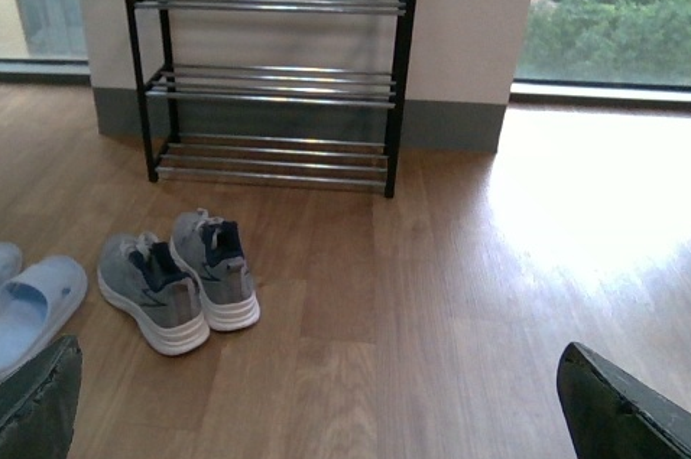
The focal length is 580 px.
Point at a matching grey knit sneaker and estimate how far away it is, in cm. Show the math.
Pixel: (204, 241)
Endpoints: (196, 212), (230, 329)
Size in the image = sqrt((230 - 196)^2 + (329 - 212)^2) = 122 px
True size ≈ 17.2 cm
Depth = focal length * true size / size in the image = 580 * 17.2 / 122 = 81.8 cm
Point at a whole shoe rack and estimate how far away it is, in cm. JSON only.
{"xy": [188, 155], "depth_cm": 125.7}
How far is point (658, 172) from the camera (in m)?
1.208
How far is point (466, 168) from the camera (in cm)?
123.4
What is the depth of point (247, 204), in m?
1.109
